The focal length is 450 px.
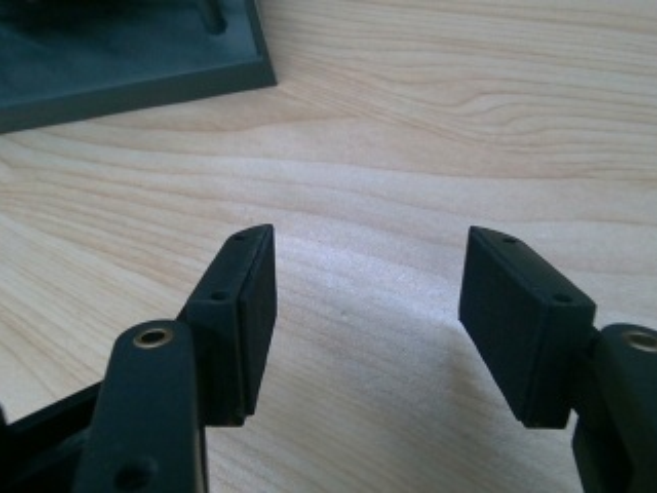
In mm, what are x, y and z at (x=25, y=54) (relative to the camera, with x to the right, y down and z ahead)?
(-125, -80, 185)

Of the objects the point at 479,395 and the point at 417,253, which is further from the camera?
the point at 417,253

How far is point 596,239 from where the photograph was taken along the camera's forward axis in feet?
0.422

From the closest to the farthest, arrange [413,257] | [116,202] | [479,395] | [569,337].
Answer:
[569,337] → [479,395] → [413,257] → [116,202]

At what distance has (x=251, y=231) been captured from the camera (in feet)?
0.339

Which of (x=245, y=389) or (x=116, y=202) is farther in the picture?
(x=116, y=202)

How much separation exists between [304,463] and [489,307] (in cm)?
6.0

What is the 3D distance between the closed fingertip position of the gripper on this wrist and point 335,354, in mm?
27

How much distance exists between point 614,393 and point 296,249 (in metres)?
0.097

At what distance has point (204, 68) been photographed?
0.172 meters

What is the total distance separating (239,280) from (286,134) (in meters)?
0.099

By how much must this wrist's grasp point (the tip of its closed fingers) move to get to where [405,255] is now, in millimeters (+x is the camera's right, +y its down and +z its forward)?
(13, -4, 22)

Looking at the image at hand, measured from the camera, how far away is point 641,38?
16.5 centimetres

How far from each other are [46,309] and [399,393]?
115 mm

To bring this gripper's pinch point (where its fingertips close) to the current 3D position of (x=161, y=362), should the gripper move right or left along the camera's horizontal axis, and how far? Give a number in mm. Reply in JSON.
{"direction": "left", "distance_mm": 34}

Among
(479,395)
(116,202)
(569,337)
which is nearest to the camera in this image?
(569,337)

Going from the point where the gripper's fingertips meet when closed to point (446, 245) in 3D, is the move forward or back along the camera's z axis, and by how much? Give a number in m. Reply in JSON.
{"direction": "forward", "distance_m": 0.022}

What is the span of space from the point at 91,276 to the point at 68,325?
17mm

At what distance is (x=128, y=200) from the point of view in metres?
0.162

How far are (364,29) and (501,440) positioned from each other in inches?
6.45

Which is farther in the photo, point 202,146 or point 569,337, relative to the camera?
point 202,146

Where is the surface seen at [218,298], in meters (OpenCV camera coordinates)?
(-0.018, 0.009, 0.075)

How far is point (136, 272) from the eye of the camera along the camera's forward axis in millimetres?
146

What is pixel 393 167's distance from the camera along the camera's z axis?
15.1cm

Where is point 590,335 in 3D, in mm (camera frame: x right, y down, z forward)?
(42, 14, 71)

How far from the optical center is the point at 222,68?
0.172 meters

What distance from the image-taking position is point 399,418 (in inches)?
4.43
